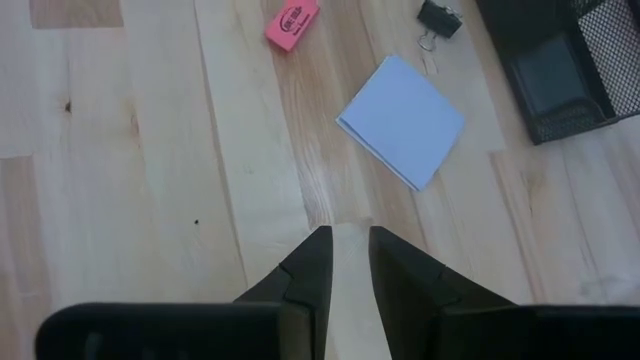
the spot at pixel [202, 113] distance from lens: 20.0cm
the spot at pixel [428, 51] observed depth: 26.0cm
the spot at pixel [268, 266] z-depth: 19.4cm
far object the spot at pixel [429, 216] vs the spot at pixel [69, 68]: the spot at pixel [429, 216]
the spot at pixel [268, 333] depth: 3.6cm
the spot at pixel [299, 47] camera depth: 22.8cm
